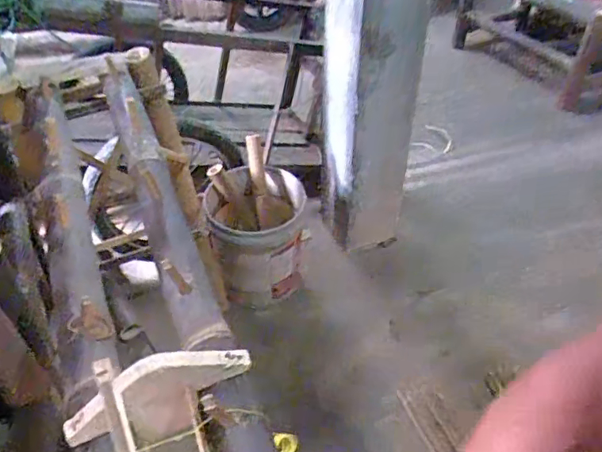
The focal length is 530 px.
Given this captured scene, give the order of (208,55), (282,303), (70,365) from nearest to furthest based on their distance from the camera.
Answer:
(70,365), (282,303), (208,55)

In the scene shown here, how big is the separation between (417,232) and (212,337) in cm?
160.0

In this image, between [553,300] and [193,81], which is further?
[193,81]

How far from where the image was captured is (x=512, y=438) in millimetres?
354

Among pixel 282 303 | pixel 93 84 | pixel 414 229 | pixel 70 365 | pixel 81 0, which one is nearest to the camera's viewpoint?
pixel 70 365

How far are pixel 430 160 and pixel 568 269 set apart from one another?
730 mm

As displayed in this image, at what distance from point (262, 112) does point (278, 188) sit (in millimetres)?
877

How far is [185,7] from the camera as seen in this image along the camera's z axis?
270.5cm

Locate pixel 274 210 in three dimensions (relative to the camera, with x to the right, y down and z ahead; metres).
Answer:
(-0.087, -0.052, 1.715)

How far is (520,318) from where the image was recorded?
1.803 meters

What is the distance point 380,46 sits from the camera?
150.4 cm

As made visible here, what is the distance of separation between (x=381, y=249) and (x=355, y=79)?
27.58 inches

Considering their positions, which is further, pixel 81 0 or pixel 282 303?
pixel 282 303

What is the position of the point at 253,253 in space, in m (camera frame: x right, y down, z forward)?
(-0.144, 0.083, 1.580)

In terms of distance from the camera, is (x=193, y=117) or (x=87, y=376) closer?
(x=87, y=376)

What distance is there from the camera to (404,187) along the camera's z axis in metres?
2.093

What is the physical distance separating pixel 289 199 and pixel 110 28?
2.418 feet

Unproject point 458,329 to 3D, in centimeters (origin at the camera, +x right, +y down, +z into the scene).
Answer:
(52.4, 34.4, 180.5)

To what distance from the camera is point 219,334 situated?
0.605 m

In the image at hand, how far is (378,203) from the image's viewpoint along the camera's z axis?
2.042 metres

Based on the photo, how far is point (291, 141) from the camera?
2166 millimetres

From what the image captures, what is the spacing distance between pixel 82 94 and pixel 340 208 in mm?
1075

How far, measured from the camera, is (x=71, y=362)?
1.893ft
